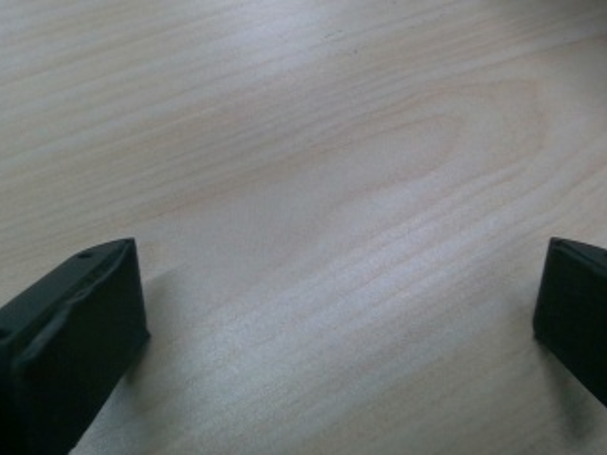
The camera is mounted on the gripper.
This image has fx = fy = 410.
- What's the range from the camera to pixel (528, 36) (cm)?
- 14.2 cm
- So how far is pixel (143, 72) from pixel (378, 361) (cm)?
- 11.0 cm
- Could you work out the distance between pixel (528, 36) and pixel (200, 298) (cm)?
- 13.9 cm
